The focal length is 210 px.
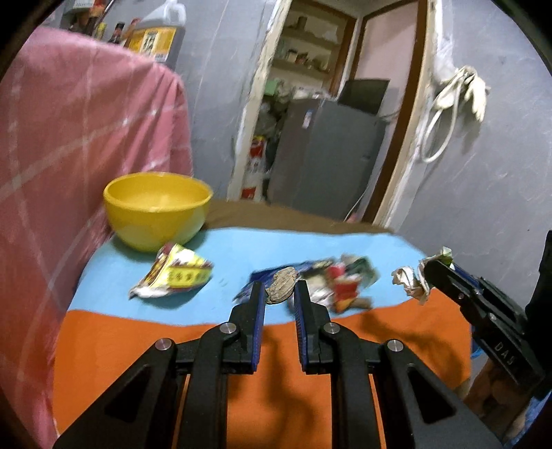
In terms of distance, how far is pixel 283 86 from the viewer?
1.556 m

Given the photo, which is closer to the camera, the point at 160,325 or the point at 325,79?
the point at 160,325

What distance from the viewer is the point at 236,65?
0.503 m

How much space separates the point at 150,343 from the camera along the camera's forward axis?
0.128 meters

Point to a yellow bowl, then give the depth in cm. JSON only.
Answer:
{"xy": [157, 209], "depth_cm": 17.4}

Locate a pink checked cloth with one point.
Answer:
(69,155)

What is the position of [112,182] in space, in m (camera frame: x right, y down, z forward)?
(-0.205, -0.063, 0.198)

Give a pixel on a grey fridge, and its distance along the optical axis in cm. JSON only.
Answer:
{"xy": [324, 159], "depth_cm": 112.2}

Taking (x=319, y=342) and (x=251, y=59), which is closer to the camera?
(x=319, y=342)

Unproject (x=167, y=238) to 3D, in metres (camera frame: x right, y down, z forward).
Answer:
(-0.115, 0.006, 0.201)

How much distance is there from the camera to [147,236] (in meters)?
0.186

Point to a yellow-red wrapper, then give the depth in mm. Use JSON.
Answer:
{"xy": [174, 273], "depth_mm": 161}

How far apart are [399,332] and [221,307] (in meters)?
0.193

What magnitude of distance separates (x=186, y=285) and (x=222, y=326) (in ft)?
0.345

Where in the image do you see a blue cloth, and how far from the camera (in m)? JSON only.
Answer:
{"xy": [224, 249], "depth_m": 0.259}

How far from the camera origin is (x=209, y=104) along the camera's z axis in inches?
21.83

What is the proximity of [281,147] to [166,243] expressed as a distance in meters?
1.359

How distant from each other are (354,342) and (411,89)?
1.145 meters

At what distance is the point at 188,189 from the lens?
28.2 centimetres

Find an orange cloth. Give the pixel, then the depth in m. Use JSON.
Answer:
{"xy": [138, 345], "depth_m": 0.121}

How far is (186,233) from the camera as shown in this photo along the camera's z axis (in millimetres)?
219

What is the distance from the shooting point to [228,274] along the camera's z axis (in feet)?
0.740
